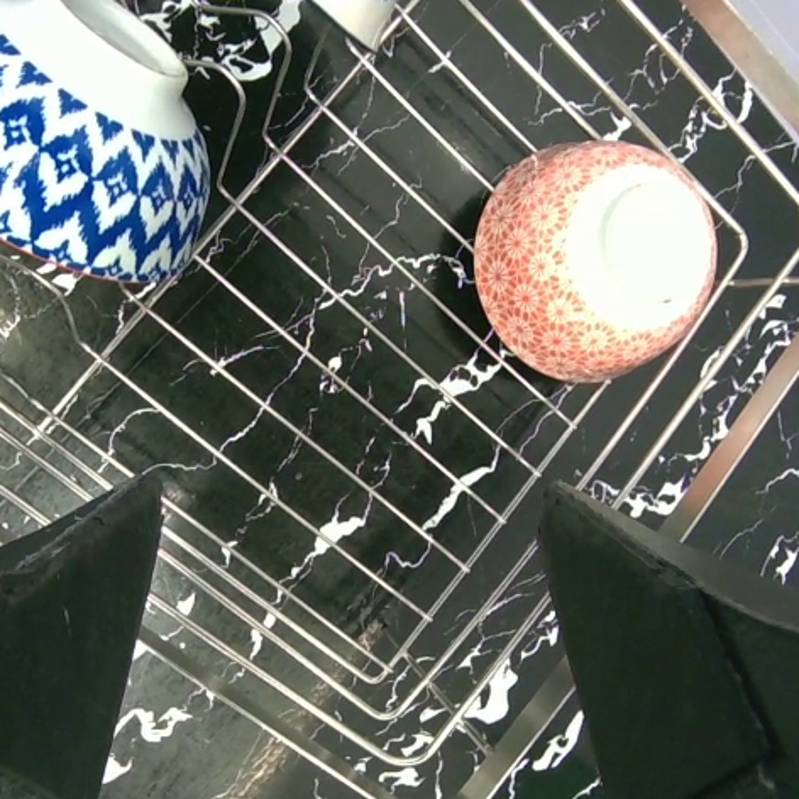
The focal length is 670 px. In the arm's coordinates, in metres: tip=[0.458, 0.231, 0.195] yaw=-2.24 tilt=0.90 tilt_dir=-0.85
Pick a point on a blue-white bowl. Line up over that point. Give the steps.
Blue-white bowl: pixel (34, 112)
Where the gripper would land: (269, 456)
Error right in the image ≈ -0.077 m
Error up in the image ≈ 0.106 m
Image right, in the arm's axes = (cos(yaw), sin(yaw)) = (cos(-2.24), sin(-2.24)) = (-0.620, -0.784)
Image up, in the arm's axes = (-sin(yaw), cos(yaw)) = (0.784, -0.620)
Move = error right * image right + error up * image up = -0.077 * (-0.620, -0.784) + 0.106 * (0.784, -0.620) = (0.131, -0.005) m
Goal = tip + move = (0.458, 0.231) + (0.131, -0.005) = (0.589, 0.226) m
Distance to move = sqrt(0.131^2 + (-0.005)^2) = 0.131 m
Lined up already (within 0.02 m)? 0.131 >= 0.02, so no
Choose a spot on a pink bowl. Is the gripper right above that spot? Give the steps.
Pink bowl: pixel (595, 256)
Where the gripper would land: (269, 456)
Error right in the image ≈ 0.126 m
Error up in the image ≈ 0.084 m
Image right, in the arm's axes = (cos(yaw), sin(yaw)) = (cos(-2.24), sin(-2.24)) = (-0.620, -0.784)
Image up, in the arm's axes = (-sin(yaw), cos(yaw)) = (0.784, -0.620)
Move = error right * image right + error up * image up = 0.126 * (-0.620, -0.784) + 0.084 * (0.784, -0.620) = (-0.012, -0.151) m
Goal = tip + move = (0.458, 0.231) + (-0.012, -0.151) = (0.446, 0.080) m
Distance to move = sqrt((-0.012)^2 + (-0.151)^2) = 0.151 m
Lined up (within 0.02 m)? 0.151 >= 0.02, so no
